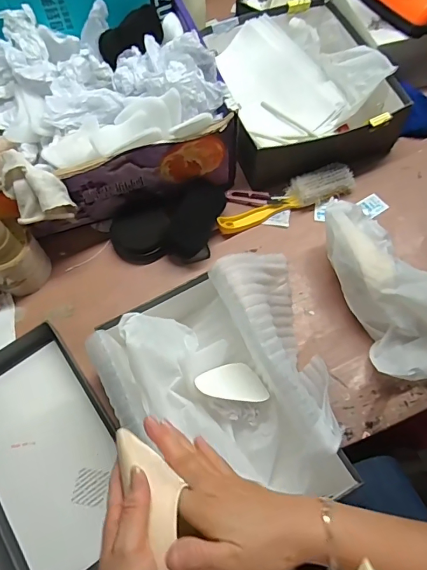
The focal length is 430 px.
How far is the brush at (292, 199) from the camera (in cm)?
68.9
